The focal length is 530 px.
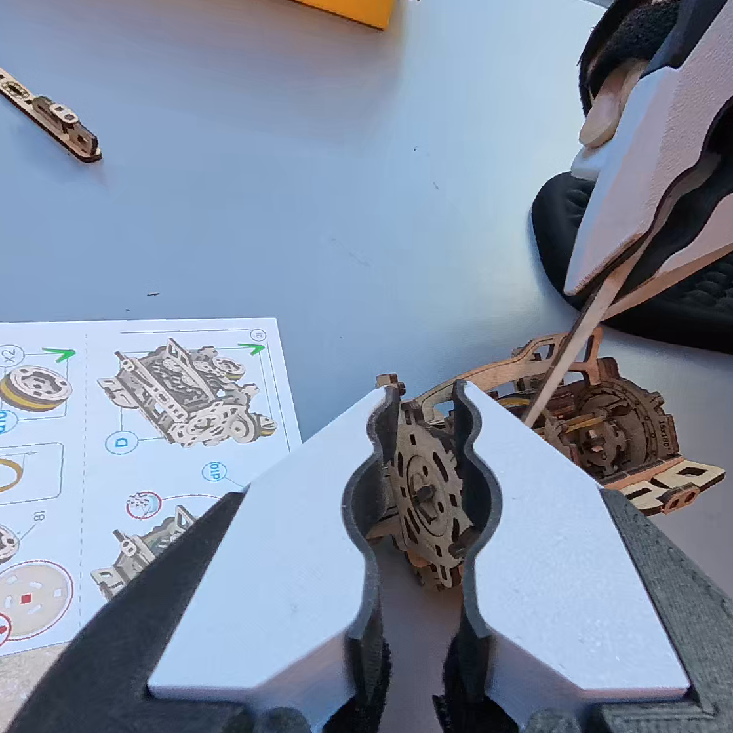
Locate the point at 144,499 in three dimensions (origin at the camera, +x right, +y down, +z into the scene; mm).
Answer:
(-72, 46, 181)

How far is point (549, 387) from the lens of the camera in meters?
0.15

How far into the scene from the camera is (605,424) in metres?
0.16

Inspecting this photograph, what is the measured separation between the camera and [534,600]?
68 millimetres

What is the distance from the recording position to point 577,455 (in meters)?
0.16

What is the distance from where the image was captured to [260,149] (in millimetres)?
315

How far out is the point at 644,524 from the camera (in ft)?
0.26

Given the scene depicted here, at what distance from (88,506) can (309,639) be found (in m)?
0.14

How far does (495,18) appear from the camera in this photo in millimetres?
504

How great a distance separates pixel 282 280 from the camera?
0.26 meters

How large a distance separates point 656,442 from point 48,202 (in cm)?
26.4

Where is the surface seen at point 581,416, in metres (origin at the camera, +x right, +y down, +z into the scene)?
(0.071, 0.017, 0.165)

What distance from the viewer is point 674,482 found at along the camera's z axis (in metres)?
0.14

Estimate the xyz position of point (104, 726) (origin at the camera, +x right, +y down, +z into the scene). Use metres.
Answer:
(-0.030, 0.042, 0.059)

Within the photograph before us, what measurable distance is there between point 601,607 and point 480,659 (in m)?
0.02
